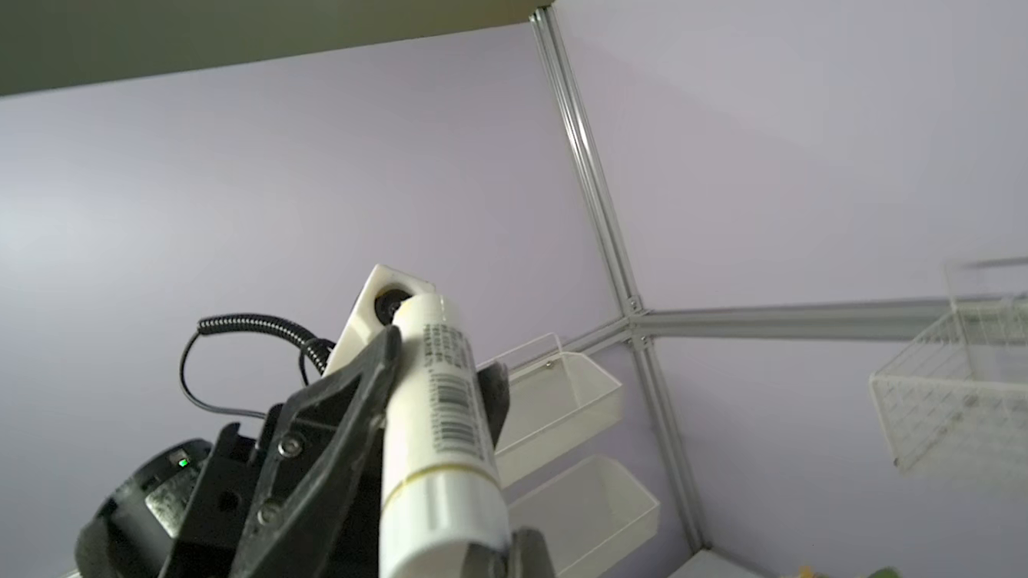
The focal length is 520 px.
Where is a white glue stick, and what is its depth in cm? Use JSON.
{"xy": [445, 512], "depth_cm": 9.2}
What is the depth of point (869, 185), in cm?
54.2
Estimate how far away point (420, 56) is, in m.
0.841
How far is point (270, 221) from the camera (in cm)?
72.6
